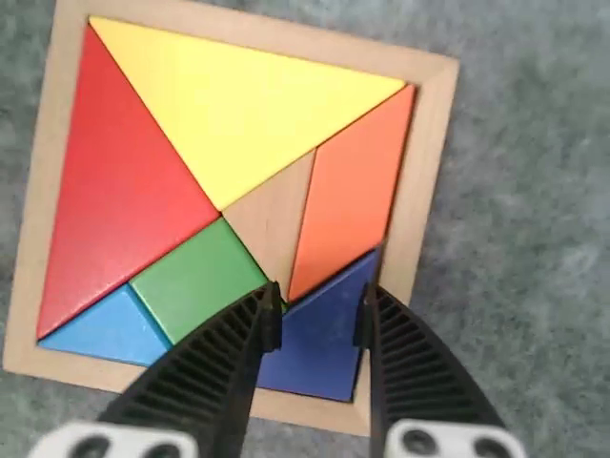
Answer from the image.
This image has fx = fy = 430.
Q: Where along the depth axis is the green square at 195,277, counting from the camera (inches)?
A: 5.3
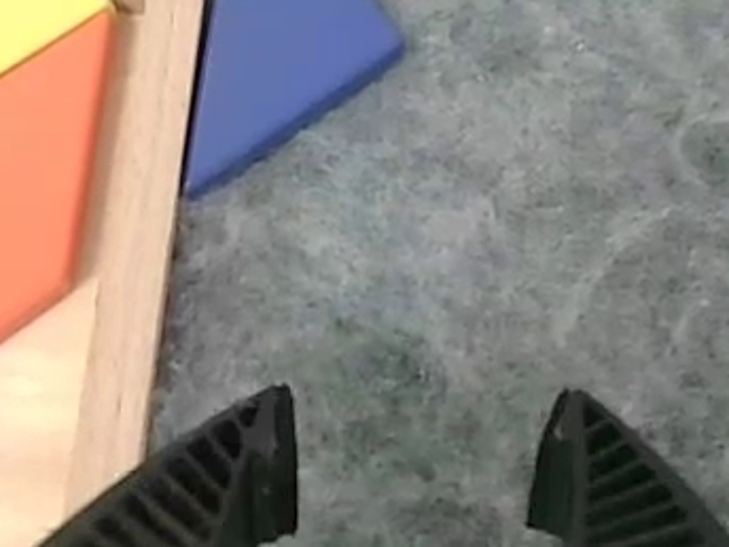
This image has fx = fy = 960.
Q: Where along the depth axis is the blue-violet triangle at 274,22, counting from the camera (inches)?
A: 6.7
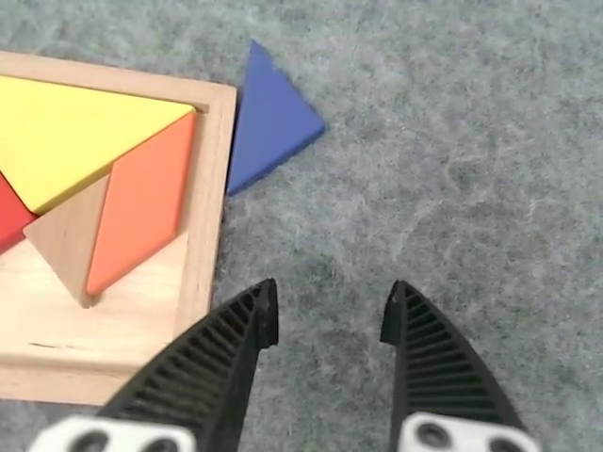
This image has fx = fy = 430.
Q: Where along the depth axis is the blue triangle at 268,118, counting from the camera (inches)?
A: 6.7
